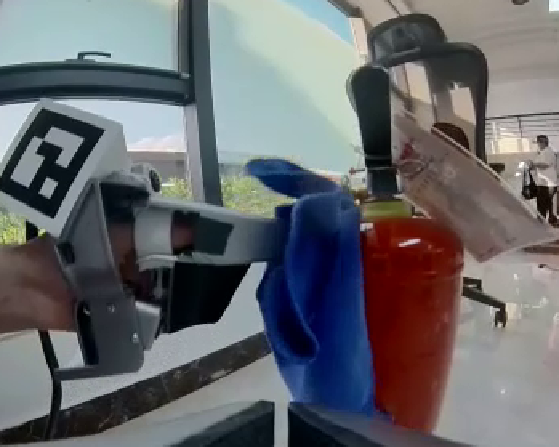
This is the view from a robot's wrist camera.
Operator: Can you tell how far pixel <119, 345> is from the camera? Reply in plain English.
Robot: I'd estimate 11.0 cm.
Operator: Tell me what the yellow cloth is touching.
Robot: The cloth is blue, not yellow, and it is against a red cylinder that looks like a fire extinguisher.
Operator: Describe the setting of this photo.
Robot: It is a bright indoor space with large windows, a pale shiny floor, and greenery visible outside.
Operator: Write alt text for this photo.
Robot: A hand-held gripper with a black-and-white marker holds a blue cloth against a red fire extinguisher near large windows.
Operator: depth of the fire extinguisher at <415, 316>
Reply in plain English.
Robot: Its depth is about 14.7 cm.
